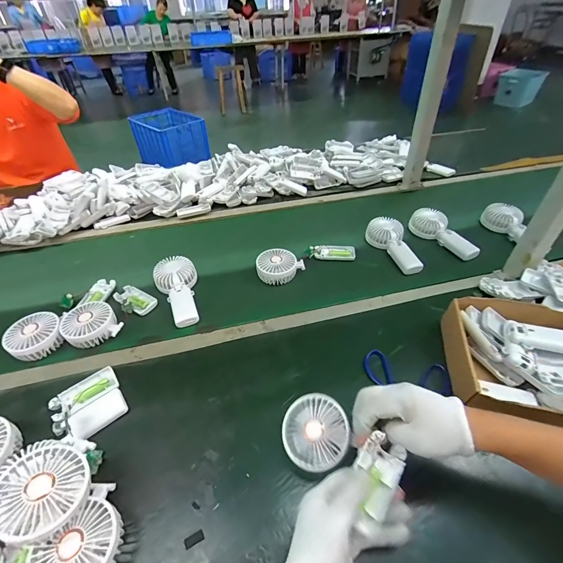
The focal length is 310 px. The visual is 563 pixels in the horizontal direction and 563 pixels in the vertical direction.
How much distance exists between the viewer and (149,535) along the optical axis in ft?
1.231

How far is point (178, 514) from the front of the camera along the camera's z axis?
0.388 m

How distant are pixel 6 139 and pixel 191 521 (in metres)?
1.300

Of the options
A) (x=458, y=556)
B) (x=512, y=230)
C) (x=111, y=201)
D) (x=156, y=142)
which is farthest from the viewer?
(x=156, y=142)

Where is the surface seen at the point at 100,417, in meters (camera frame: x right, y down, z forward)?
(-0.268, 0.201, 0.464)

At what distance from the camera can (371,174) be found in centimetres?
101.7

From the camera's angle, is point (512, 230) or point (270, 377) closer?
point (270, 377)

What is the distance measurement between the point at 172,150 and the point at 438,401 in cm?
273.3

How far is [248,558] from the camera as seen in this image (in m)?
0.358

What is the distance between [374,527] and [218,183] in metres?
0.906

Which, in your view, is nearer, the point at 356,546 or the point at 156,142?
the point at 356,546

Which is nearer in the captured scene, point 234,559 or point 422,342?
point 234,559

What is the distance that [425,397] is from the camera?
13.50 inches

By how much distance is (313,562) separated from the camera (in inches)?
11.48

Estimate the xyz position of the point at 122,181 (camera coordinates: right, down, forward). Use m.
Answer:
(-0.478, -0.303, 0.943)

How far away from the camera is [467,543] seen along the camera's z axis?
1.308 feet

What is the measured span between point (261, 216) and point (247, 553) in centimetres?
75.5

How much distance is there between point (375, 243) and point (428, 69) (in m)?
0.448

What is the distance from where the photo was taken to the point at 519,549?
1.282 feet

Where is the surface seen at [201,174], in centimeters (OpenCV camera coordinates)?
(-25.6, -34.4, 100.6)

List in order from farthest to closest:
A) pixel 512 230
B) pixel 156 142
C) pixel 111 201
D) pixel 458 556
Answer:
1. pixel 156 142
2. pixel 111 201
3. pixel 512 230
4. pixel 458 556

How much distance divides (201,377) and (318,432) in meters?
0.216

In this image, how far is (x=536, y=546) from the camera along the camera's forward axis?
0.390 metres
